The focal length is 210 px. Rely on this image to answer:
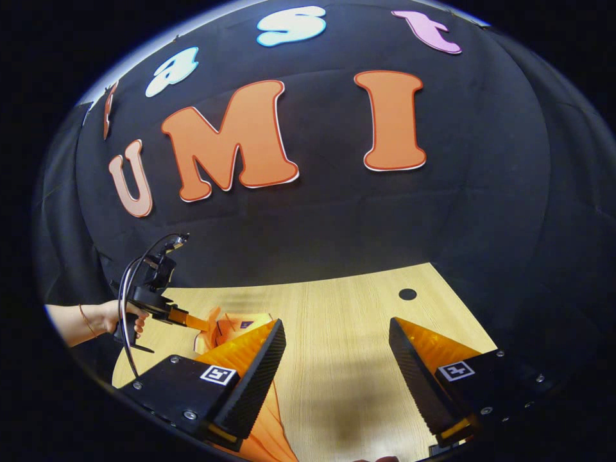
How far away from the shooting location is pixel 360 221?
55.4 cm

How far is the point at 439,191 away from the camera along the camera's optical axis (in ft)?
1.598

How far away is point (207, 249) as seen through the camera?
2.051ft

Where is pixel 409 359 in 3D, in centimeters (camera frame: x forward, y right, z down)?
(8.4, 5.5, 8.2)

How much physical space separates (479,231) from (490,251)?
0.114 m

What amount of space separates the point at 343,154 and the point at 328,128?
3.17 inches

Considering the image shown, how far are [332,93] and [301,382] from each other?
2.404ft

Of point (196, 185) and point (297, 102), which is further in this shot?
point (196, 185)

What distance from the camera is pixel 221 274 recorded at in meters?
0.682

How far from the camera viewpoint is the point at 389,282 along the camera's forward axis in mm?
619

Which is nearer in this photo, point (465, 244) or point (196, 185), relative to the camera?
point (196, 185)

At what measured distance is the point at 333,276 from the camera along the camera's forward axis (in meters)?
0.680

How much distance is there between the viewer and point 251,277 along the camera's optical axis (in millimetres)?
684

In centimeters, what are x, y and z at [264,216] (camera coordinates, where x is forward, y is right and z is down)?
(55.4, -12.1, -4.5)

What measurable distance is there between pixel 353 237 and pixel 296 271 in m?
0.229

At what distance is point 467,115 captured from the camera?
1.139 feet

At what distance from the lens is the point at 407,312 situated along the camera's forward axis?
473 millimetres

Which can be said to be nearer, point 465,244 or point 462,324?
point 462,324

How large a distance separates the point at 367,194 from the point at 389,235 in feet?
0.546

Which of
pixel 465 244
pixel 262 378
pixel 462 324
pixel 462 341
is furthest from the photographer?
pixel 465 244

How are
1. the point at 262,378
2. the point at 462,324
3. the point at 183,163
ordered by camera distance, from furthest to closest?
the point at 183,163 > the point at 462,324 > the point at 262,378

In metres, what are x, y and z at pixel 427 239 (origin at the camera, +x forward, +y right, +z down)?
(0.580, 0.382, 0.027)

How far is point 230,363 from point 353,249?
55.7 cm
